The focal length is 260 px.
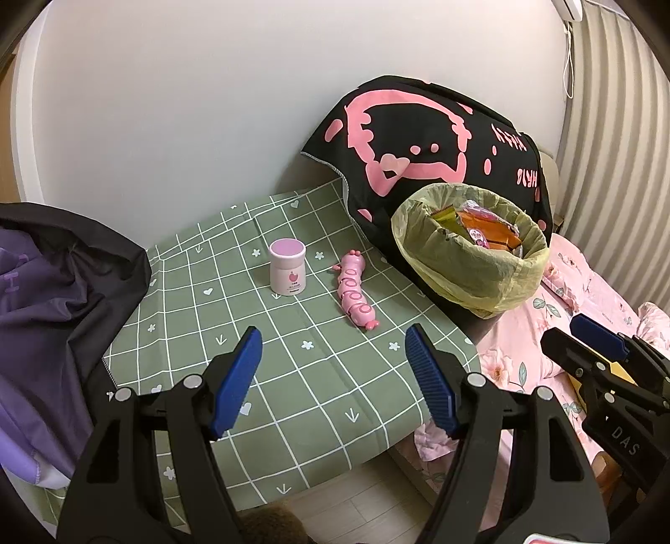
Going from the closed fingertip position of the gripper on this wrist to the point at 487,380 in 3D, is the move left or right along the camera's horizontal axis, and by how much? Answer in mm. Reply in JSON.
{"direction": "right", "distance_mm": 53}

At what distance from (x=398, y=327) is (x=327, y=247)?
0.582ft

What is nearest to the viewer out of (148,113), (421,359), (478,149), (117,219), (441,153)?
(421,359)

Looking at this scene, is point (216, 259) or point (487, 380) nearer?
point (487, 380)

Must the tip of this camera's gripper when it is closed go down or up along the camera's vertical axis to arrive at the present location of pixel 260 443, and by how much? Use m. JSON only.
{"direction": "down", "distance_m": 0.127}

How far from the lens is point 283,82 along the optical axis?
14.05 inches

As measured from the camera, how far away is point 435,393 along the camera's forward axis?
78 mm

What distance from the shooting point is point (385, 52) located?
393 millimetres

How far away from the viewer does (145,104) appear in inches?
10.25

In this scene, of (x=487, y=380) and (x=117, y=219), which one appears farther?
(x=117, y=219)

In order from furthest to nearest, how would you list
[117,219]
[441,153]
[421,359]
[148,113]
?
[441,153], [117,219], [148,113], [421,359]

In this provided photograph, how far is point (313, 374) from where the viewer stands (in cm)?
26.3

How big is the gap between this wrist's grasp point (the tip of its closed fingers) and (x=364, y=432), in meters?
0.156

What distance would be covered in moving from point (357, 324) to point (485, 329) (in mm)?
235

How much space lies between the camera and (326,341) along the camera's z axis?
30.1 cm

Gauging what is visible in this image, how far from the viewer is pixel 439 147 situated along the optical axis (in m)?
0.430

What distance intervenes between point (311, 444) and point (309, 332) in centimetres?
14.2

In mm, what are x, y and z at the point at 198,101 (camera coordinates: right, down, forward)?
(-215, -269, 308)

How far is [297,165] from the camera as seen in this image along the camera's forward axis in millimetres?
467

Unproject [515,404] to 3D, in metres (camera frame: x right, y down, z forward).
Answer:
(0.062, 0.046, 0.062)

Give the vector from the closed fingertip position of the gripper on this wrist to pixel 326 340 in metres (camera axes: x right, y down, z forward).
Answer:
(-0.007, 0.052, 0.173)

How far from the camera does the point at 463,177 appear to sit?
47.9 cm

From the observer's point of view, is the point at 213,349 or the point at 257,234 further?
the point at 257,234

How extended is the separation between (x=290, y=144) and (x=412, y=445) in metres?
0.707

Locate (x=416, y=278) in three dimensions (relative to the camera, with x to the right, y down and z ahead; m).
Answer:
(0.132, 0.015, 0.391)

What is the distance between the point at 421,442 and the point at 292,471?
36.2cm

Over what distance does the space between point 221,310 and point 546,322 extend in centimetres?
79.2
